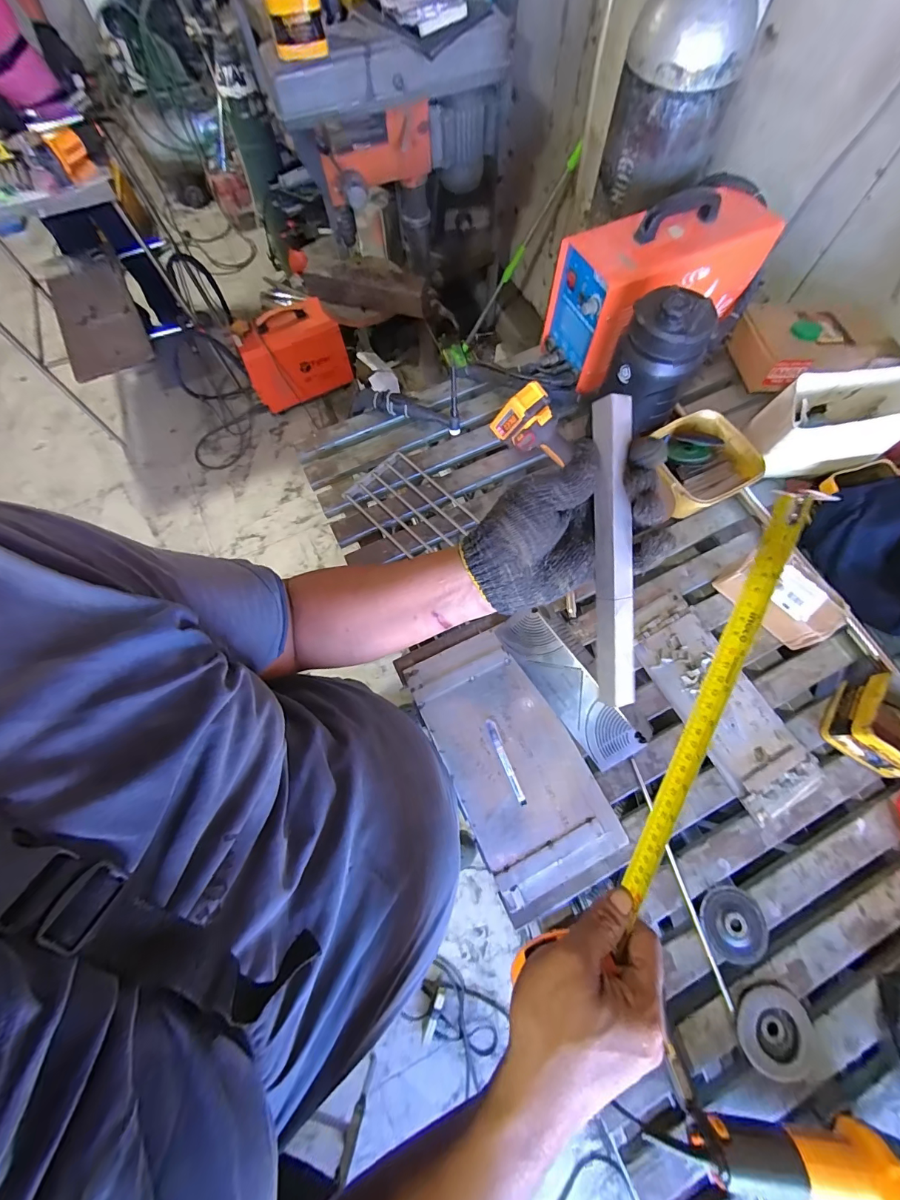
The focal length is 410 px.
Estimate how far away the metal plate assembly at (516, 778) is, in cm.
66.3
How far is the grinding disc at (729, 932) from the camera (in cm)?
57.7
